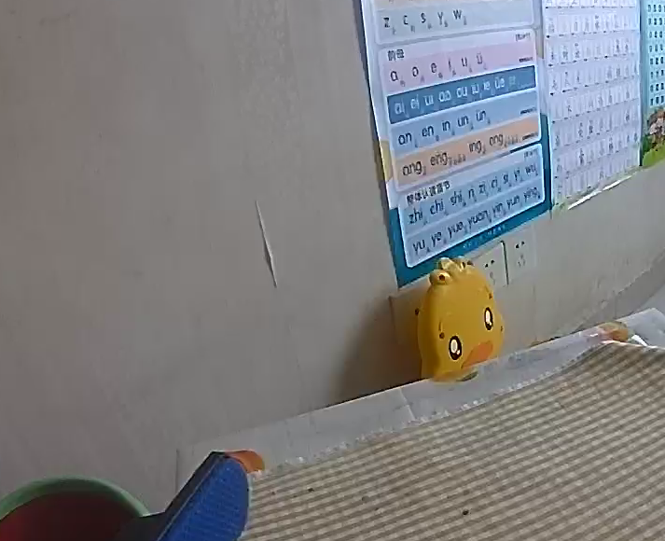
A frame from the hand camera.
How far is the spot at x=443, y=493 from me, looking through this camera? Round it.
around 0.41 m
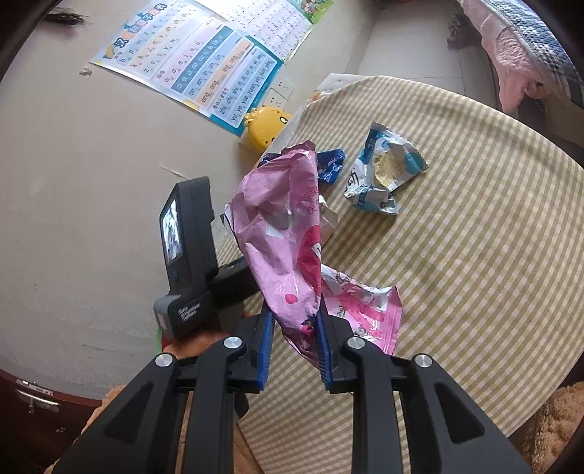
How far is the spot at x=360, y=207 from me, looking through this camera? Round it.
around 0.21 m
